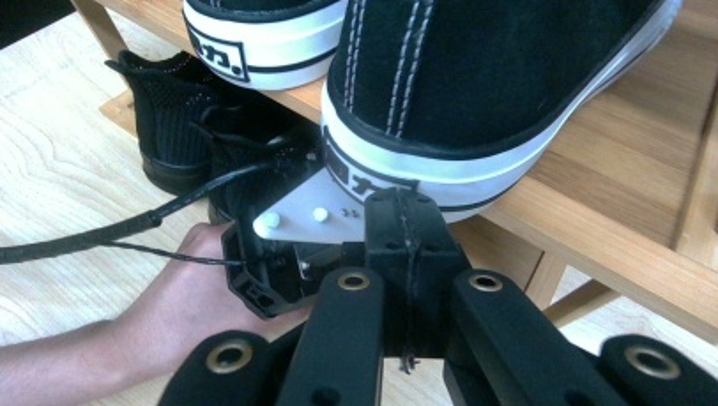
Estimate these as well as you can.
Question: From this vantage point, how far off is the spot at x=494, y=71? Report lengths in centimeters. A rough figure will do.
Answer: 11

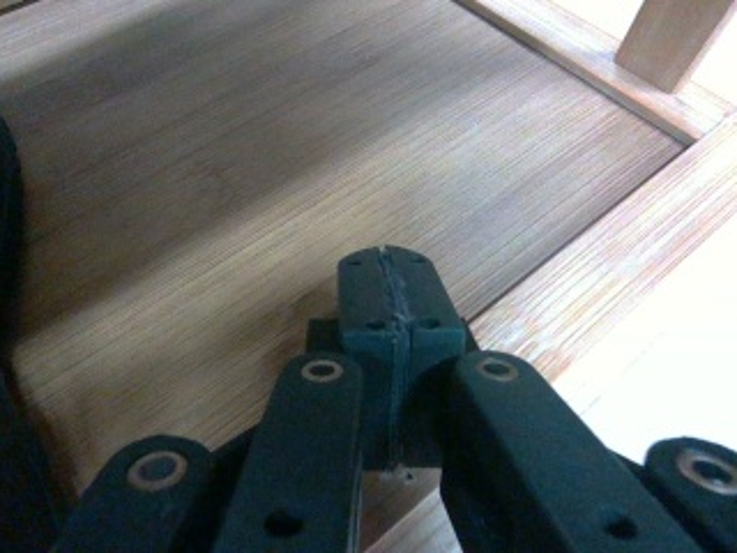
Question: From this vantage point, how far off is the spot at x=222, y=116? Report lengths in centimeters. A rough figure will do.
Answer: 15

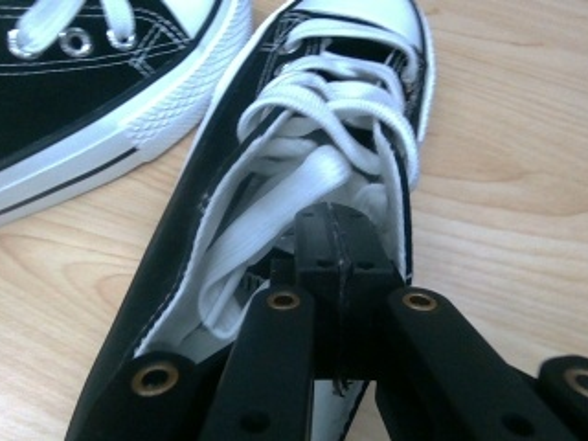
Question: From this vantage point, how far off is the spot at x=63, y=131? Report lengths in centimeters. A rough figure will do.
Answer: 14

